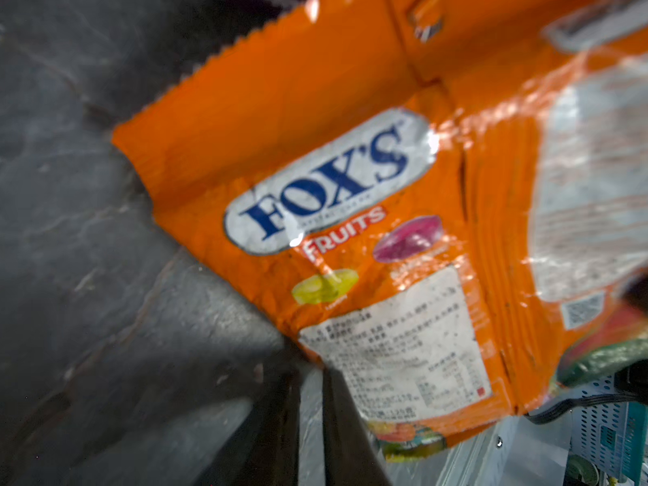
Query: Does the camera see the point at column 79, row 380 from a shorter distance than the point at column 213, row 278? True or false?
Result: True.
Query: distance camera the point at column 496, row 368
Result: Approximately 92 millimetres.
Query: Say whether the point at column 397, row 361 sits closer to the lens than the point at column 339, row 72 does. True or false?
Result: False.
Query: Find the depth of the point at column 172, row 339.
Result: Approximately 71 millimetres.
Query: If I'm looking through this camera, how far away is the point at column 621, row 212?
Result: Approximately 65 millimetres.
